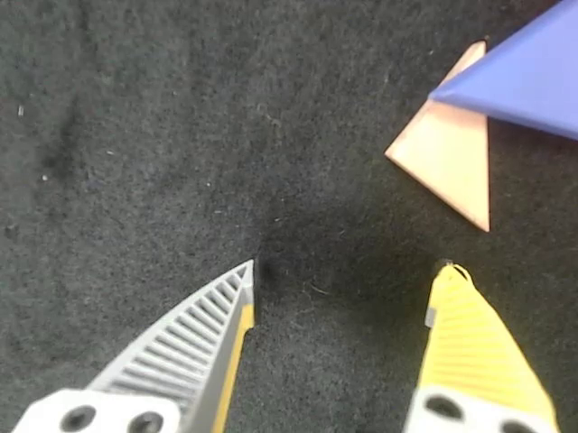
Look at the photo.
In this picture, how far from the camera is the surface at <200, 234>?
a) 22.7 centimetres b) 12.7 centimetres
b)
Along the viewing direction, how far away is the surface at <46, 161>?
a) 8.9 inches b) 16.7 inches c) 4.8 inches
c)
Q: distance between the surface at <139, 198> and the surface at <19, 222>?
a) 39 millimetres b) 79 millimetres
a)
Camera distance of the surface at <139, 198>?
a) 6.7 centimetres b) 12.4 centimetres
b)
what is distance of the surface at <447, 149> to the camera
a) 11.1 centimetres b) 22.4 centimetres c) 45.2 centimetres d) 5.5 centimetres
a)
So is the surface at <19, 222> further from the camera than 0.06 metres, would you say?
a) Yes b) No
a)
